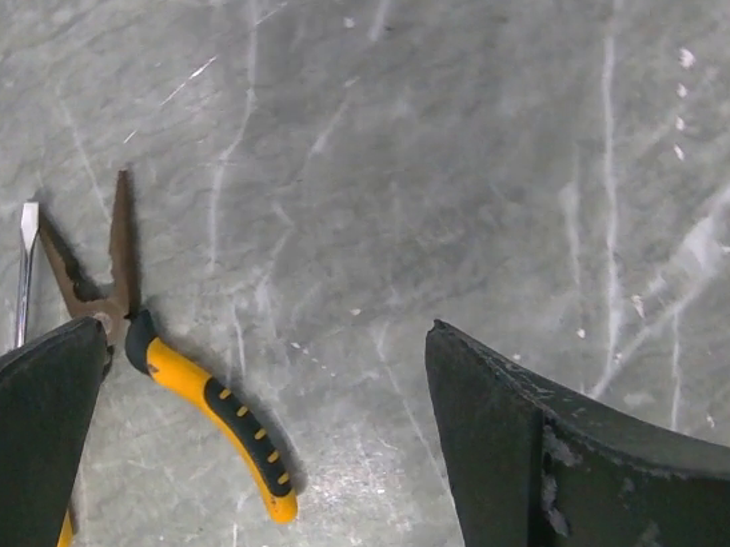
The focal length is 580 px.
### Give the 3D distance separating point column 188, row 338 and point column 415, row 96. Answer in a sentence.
I'd say 0.126 m.

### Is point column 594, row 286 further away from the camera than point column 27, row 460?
yes

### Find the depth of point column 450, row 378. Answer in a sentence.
It's roughly 0.130 m from the lens.

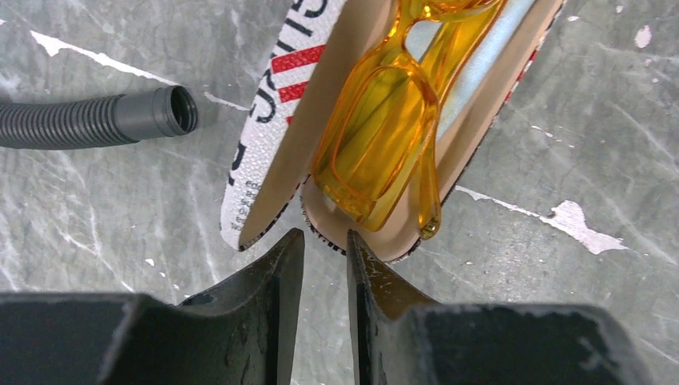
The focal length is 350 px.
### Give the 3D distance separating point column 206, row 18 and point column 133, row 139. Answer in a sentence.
I'd say 0.072 m.

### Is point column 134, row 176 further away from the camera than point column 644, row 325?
yes

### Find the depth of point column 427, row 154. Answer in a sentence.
It's roughly 0.138 m from the lens.

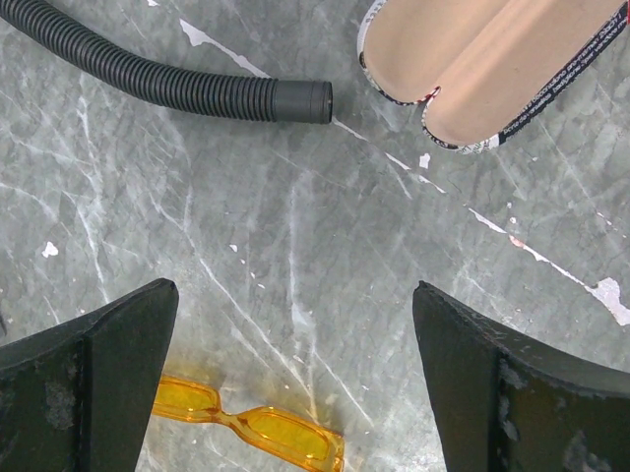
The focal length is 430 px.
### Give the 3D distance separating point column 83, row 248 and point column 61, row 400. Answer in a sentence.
I'd say 0.239 m.

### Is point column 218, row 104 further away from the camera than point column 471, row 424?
yes

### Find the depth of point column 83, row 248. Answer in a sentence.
It's roughly 0.290 m from the lens.

